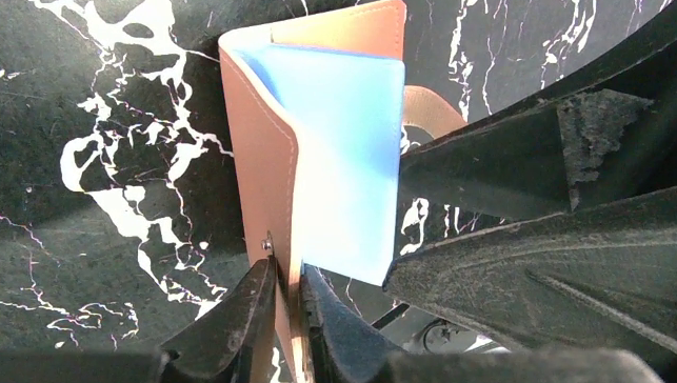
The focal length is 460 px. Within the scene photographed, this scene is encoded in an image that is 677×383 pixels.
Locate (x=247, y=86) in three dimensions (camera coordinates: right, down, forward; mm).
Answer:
(-26, -30, 131)

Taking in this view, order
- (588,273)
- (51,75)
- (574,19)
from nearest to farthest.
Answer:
1. (588,273)
2. (51,75)
3. (574,19)

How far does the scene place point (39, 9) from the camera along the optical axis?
12.4 centimetres

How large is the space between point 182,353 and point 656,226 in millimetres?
93

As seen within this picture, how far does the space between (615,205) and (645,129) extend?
5.9cm

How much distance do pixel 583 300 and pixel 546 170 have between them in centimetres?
5.7

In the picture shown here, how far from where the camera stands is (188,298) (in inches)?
8.20

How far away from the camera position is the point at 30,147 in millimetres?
138

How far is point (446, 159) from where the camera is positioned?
159 millimetres

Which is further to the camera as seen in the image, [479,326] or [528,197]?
[528,197]

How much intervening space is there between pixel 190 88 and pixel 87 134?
0.04 m

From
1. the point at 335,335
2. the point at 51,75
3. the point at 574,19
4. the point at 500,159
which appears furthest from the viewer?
the point at 574,19

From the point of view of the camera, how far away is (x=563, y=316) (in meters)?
0.12

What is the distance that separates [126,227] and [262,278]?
81 millimetres

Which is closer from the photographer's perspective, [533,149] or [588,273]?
[588,273]

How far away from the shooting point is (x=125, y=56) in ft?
0.48

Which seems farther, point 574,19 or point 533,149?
point 574,19

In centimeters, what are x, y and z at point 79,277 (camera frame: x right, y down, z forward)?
(-10.2, 3.4, 16.8)

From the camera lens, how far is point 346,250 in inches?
6.56

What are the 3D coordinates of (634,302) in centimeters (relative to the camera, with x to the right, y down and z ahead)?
(6.7, 2.5, 10.8)

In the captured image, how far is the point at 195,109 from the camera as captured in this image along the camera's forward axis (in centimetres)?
16.9

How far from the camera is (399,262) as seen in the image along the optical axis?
0.12 meters

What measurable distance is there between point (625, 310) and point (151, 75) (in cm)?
15.3
